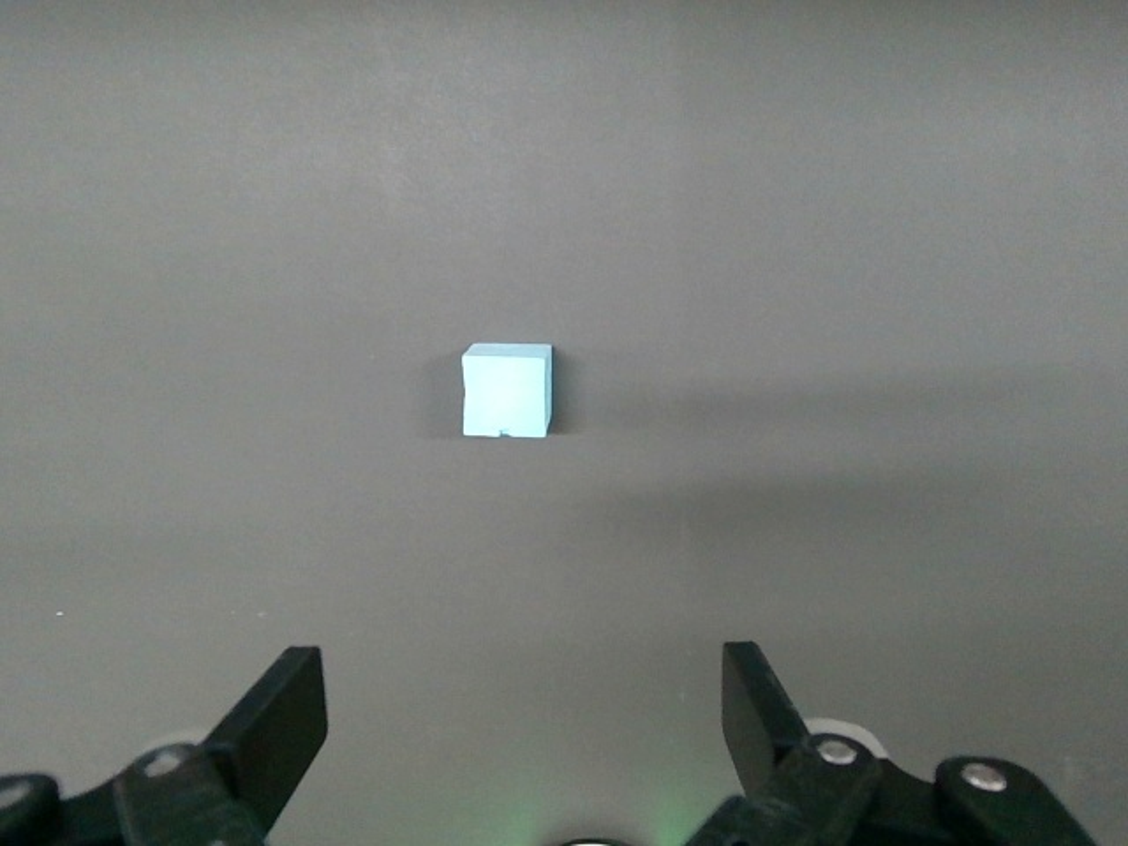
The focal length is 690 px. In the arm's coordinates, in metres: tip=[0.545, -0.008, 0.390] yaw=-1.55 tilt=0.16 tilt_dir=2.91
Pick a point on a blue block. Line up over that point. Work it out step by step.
Blue block: pixel (506, 378)
Spot straight below the gripper: (575, 387)
Error right in the image ≈ -0.048 m
Error up in the image ≈ 0.020 m
Image right, in the arm's axes = (cos(yaw), sin(yaw)) = (cos(-1.55), sin(-1.55)) = (0.021, -1.000)
Image up, in the arm's axes = (-sin(yaw), cos(yaw)) = (1.000, 0.021)
Move = error right × image right + error up × image up = -0.048 × (0.021, -1.000) + 0.020 × (1.000, 0.021) = (0.019, 0.048) m
Target = tip + move = (0.545, -0.008) + (0.019, 0.048) = (0.564, 0.040) m
Distance to move = √(0.019² + 0.048²) = 0.052 m
Lined up already (within 0.02 m)? 0.052 ≥ 0.02, so no
